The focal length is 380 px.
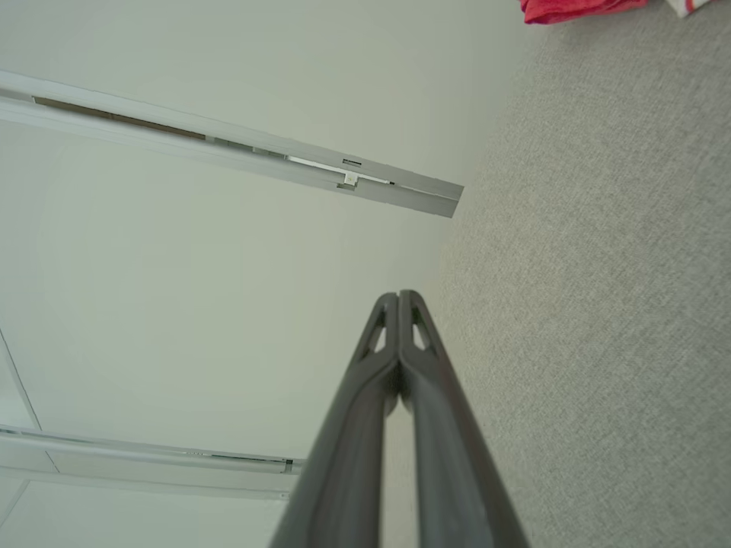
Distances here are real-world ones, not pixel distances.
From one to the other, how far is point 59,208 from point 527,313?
92.9cm

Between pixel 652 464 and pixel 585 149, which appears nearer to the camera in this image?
pixel 652 464

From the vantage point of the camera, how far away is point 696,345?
0.452ft

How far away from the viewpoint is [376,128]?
68.2cm

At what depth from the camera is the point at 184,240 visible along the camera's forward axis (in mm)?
826

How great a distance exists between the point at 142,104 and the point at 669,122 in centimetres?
76.7

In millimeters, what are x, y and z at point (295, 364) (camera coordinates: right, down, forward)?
(-191, 246, 1037)

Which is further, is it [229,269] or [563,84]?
[229,269]

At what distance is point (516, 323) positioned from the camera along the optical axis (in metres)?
0.253

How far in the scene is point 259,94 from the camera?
654mm

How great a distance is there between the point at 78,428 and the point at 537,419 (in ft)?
4.802

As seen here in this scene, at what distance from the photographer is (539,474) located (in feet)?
0.685

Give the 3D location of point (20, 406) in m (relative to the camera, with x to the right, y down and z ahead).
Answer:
(-1.053, 0.406, 1.155)

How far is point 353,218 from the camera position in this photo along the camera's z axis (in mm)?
794

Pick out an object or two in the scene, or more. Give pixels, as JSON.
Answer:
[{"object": "garment", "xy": [573, 10]}]

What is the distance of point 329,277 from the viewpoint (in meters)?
0.878

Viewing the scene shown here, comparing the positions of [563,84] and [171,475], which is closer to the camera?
[563,84]

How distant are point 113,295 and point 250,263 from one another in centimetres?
35.2
